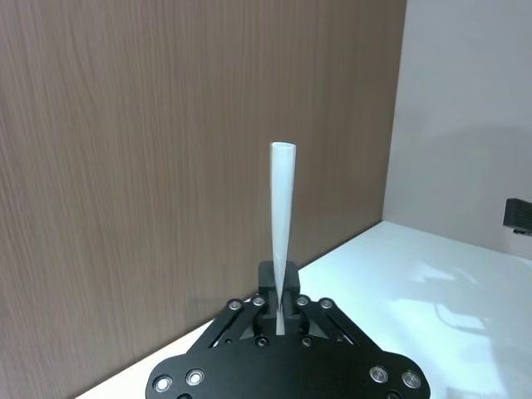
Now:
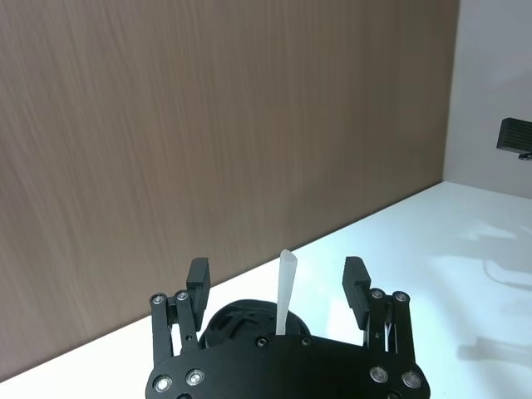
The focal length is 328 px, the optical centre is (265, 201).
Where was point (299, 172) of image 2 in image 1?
[263, 214]
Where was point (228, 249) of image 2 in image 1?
[186, 299]
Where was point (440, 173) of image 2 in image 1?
[380, 213]
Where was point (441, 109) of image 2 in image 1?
[385, 155]
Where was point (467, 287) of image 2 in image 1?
[426, 332]
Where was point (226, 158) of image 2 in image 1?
[193, 199]
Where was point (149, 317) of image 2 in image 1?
[90, 388]
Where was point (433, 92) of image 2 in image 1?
[379, 140]
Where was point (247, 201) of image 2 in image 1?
[210, 245]
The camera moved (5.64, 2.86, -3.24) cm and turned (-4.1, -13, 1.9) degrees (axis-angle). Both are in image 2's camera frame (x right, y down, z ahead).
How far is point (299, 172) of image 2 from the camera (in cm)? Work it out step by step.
Match in image 1: (263, 214)
Lens distortion: small
With the camera's turn undone = (263, 214) rotated by (4.1, 13, -1.9) degrees = (339, 189)
Disparity in x = 339 − 299 = 40 px
Pixels from centre = 339 − 265 = 74 px
Depth = (focal length × move right − pixels from centre × move ahead) ÷ disparity = (328 × 5.64 − 74 × (-3.24)) ÷ 40 = (1849.92 − (-239.76)) ÷ 40 = 2089.68 ÷ 40 = 52.2 cm
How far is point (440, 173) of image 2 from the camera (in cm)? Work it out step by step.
Match in image 1: (380, 213)
Lens distortion: small
With the camera's turn undone = (380, 213) rotated by (4.1, 13, -1.9) degrees = (473, 184)
Disparity in x = 473 − 440 = 33 px
Pixels from centre = 473 − 265 = 208 px
Depth = (focal length × move right − pixels from centre × move ahead) ÷ disparity = (328 × 5.64 − 208 × (-3.24)) ÷ 33 = (1849.92 − (-673.92)) ÷ 33 = 2523.84 ÷ 33 = 76.5 cm
